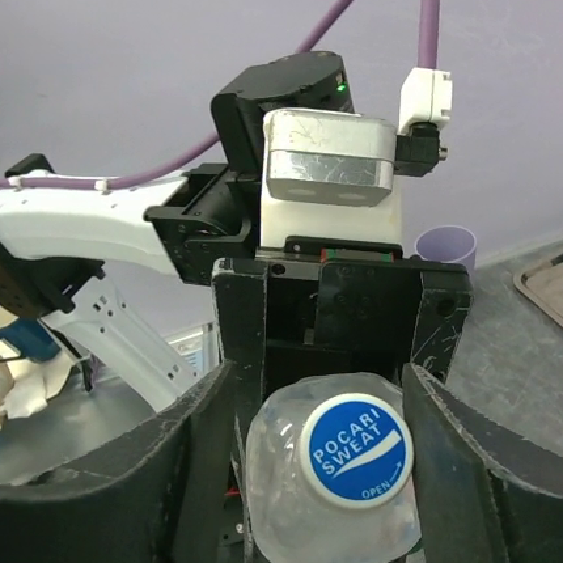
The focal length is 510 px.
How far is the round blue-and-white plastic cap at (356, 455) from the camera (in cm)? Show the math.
True span ≈ 2.9 cm
Endpoints: (356, 393), (356, 508)
Span in pixels = 508 − 393 = 115 px
Distance from the camera = focal length × true span / span in pixels = 510 × 2.9 / 115 = 12.9 cm
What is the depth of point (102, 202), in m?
0.360
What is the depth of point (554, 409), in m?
0.645
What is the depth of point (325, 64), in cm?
24.5
